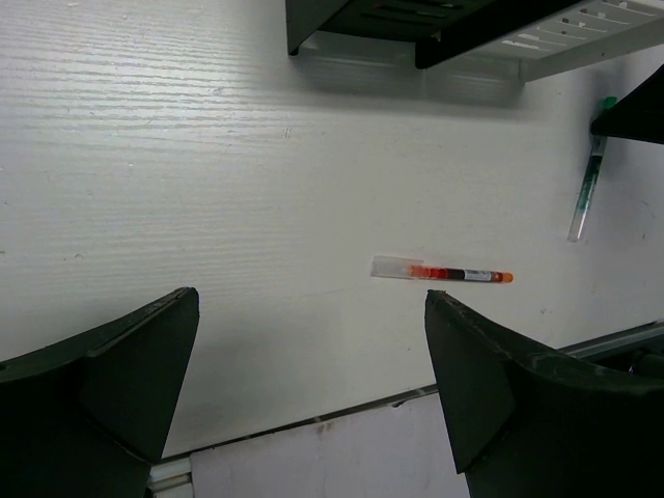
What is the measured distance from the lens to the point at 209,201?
0.814 feet

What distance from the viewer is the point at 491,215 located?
1.136ft

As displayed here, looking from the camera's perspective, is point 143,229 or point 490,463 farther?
point 143,229

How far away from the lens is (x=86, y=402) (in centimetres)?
8.2

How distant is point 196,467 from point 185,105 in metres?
0.23

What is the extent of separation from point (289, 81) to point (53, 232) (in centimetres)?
16.4

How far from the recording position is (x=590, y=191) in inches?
15.48

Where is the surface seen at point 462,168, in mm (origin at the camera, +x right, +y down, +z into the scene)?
(111, -68, 327)

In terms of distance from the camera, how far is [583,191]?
0.39 m

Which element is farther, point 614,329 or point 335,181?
point 614,329

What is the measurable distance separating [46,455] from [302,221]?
0.21 m

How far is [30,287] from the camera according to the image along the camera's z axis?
21.5 centimetres

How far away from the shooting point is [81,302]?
0.23 metres

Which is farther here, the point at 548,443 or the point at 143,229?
the point at 143,229

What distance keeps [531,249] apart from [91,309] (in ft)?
1.17

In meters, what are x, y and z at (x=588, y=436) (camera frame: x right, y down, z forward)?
(0.037, 0.025, 0.056)

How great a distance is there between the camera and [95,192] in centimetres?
22.2

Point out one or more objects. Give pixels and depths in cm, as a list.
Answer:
- red pen (443, 273): 32.5 cm
- green pen (584, 197): 39.3 cm
- white container (581, 31): 25.4 cm
- black container (353, 16): 22.8 cm
